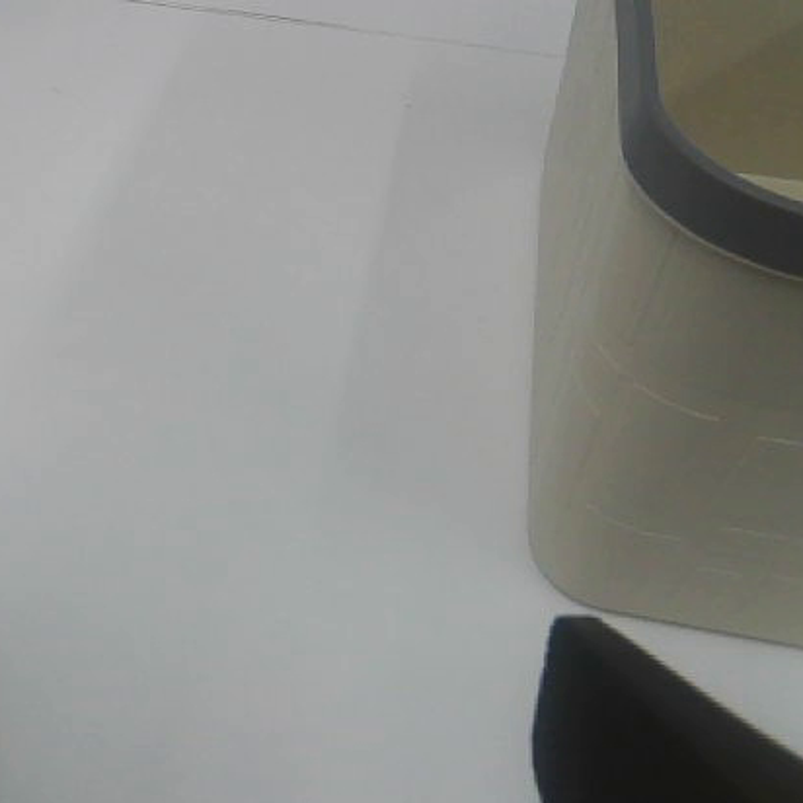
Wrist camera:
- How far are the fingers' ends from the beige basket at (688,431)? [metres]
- 0.217 m
